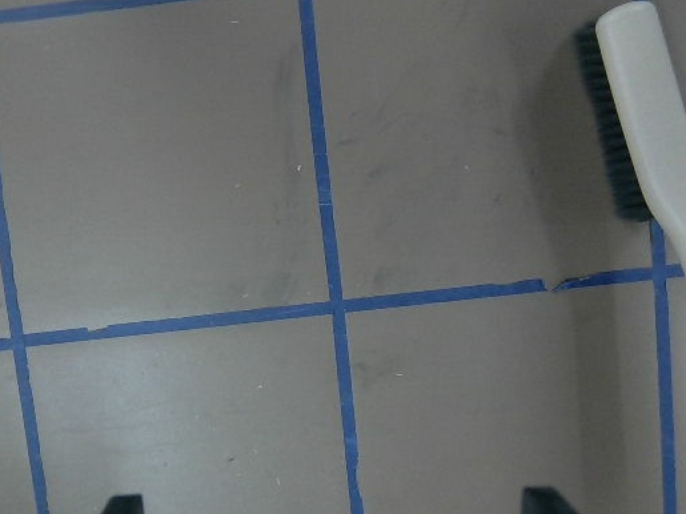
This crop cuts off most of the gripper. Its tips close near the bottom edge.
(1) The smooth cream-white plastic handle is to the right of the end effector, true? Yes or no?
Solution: Yes.
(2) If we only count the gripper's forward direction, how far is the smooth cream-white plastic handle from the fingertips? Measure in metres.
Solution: 0.255 metres.
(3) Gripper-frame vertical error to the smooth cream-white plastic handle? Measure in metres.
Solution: Up 0.143 metres.
